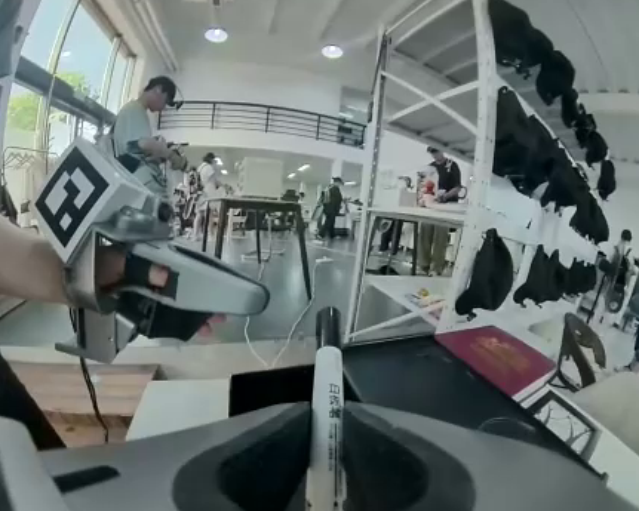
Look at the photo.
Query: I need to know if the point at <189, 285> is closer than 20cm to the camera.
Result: Yep
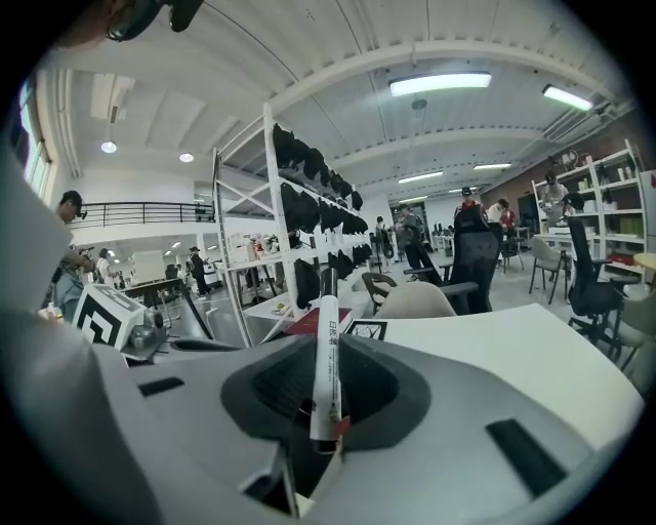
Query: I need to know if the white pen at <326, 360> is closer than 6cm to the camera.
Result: Nope
